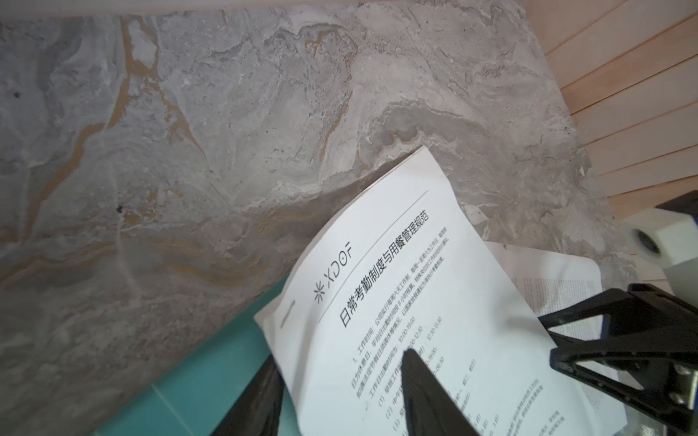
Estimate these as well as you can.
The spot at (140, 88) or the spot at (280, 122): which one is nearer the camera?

spot at (140, 88)

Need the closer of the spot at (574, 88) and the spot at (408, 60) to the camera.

spot at (408, 60)

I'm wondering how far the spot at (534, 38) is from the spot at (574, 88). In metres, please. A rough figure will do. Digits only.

0.14

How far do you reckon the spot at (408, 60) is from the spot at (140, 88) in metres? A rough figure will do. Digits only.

0.22

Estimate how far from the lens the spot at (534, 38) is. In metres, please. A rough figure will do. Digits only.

0.45

